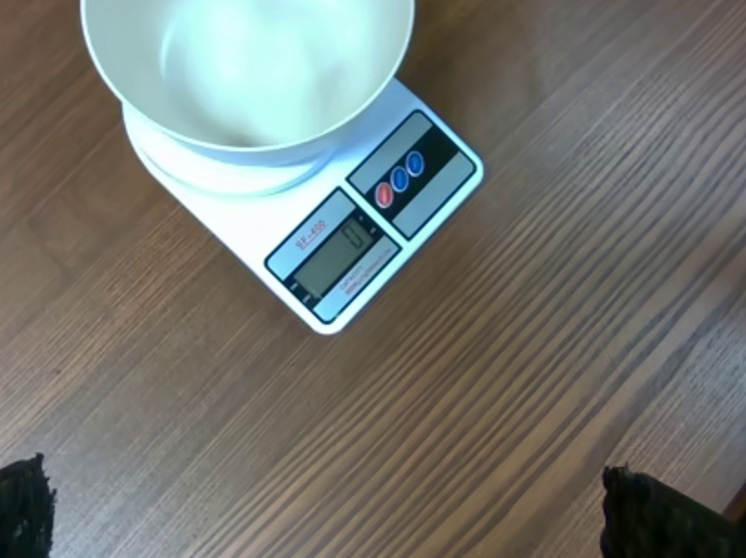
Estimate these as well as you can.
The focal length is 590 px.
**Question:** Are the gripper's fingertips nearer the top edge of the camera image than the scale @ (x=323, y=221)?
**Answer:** no

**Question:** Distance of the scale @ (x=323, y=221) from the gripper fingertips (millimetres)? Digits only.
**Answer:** 275

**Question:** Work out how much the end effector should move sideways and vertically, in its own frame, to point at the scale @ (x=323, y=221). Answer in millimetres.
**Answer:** 9 left and 51 down

